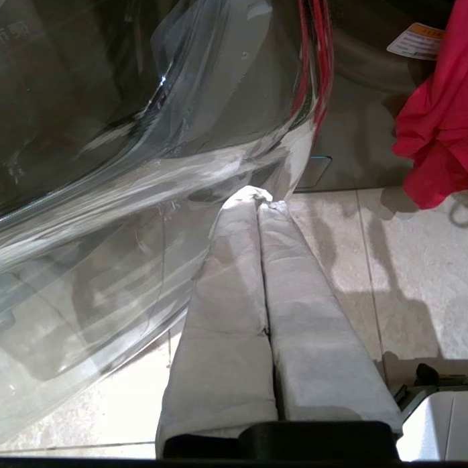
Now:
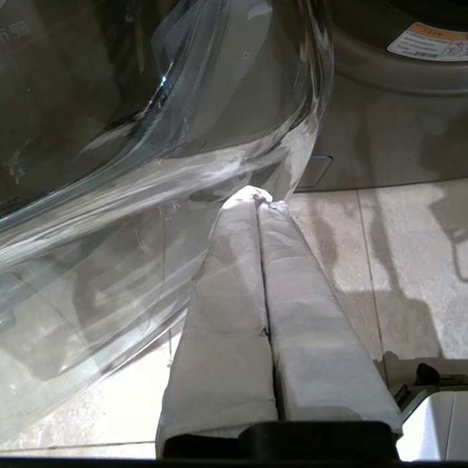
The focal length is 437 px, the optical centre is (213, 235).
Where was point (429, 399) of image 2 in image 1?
[428, 399]
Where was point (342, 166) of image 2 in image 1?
[341, 166]
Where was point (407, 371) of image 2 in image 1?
[406, 371]
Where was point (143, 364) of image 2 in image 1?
[142, 364]
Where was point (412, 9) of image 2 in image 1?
[410, 10]
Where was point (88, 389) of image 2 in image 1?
[87, 390]
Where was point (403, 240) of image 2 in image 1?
[402, 240]
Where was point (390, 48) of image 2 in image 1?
[389, 48]
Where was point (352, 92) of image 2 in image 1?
[351, 93]
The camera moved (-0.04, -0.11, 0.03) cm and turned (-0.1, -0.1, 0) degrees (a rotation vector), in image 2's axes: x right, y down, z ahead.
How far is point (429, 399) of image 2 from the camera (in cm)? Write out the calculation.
Same point in image 1: (428, 399)
Lens distortion: small
With the camera's turn undone = (428, 399) rotated by (0.1, 0.1, 0) degrees = (429, 398)
Parallax in y = 398 − 399 = -1 px, too small to triangulate
Estimated depth ≈ 44.4 cm
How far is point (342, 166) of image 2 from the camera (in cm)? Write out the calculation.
Same point in image 1: (341, 166)
Lens distortion: small
With the camera's turn undone = (341, 166) rotated by (0.1, 0.1, 0) degrees = (342, 165)
Parallax in y = 165 − 166 = -1 px, too small to triangulate
Estimated depth ≈ 68.2 cm
